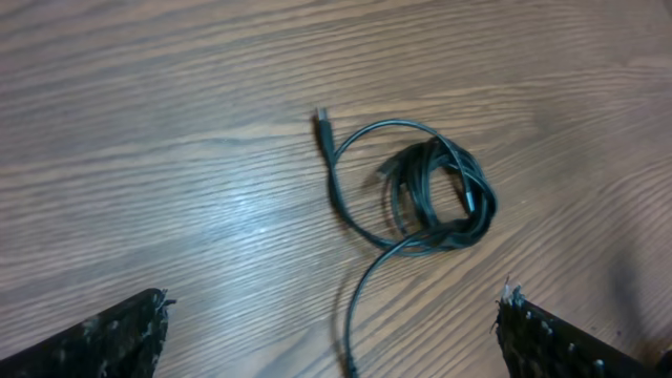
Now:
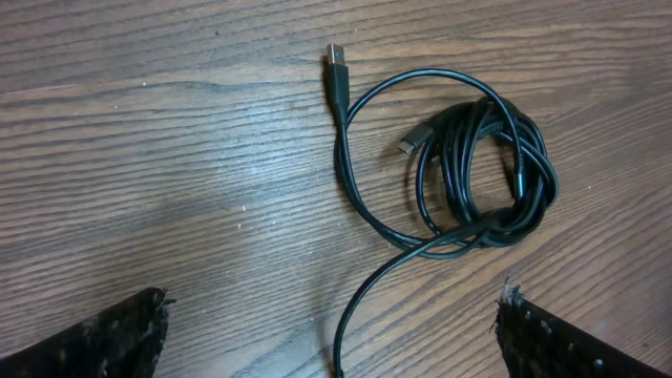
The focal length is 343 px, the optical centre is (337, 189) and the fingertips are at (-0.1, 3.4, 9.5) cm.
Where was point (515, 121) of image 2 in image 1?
[456, 153]
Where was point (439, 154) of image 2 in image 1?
[405, 181]
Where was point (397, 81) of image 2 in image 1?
[368, 130]
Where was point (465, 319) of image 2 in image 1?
[445, 313]
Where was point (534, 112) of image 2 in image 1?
[471, 148]
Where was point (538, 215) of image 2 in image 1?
[487, 222]
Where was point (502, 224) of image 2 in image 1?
[461, 230]
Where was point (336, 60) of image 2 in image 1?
[322, 118]
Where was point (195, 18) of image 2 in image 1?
[219, 94]
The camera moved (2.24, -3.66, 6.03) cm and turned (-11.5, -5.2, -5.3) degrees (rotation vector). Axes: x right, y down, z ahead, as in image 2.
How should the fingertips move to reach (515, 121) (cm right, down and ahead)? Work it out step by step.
Same point in image 1: (456, 153)
Lens distortion: small
Corrected for the turn = (456, 153) rotated by (11.5, 5.2, 5.3) degrees = (504, 92)
Disparity in y = 92 - 121 = -29 px
Pixels from centre = 92 - 189 = -97 px
Depth = (focal length · move down - pixels from centre · move ahead) / disparity = (343 · (-3.66) - (-97) · 6.03) / (-29) = (-1255.38 - (-584.91)) / (-29) = -670.47 / (-29) = 23.1 cm
Right of the camera = (x - centre x) · depth / focal length = (515 - 337) · 23.1 / 343 = 12.0 cm
Down from the camera = (y - centre y) · depth / focal length = (121 - 189) · 23.1 / 343 = -4.6 cm
Offset = (right, down, depth) - fingertips = (12.0, -4.6, 23.1) - (-0.1, 3.4, 9.5) = (12.1, -8.0, 13.6) cm
Between the fingers? no
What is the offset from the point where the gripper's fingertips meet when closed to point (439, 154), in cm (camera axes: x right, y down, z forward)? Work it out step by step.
Same point in image 1: (405, 181)
Lens distortion: small
Corrected for the turn = (405, 181) rotated by (11.5, 5.2, 5.3) degrees = (444, 118)
Disparity in y = 118 - 154 = -36 px
Pixels from centre = 118 - 189 = -71 px
Depth = (focal length · move down - pixels from centre · move ahead) / disparity = (343 · (-3.66) - (-71) · 6.03) / (-36) = (-1255.38 - (-428.13)) / (-36) = -827.25 / (-36) = 23.0 cm
Right of the camera = (x - centre x) · depth / focal length = (439 - 337) · 23.0 / 343 = 6.8 cm
Down from the camera = (y - centre y) · depth / focal length = (154 - 189) · 23.0 / 343 = -2.3 cm
Offset = (right, down, depth) - fingertips = (6.8, -2.3, 23.0) - (-0.1, 3.4, 9.5) = (6.9, -5.7, 13.5) cm
Between the fingers? no
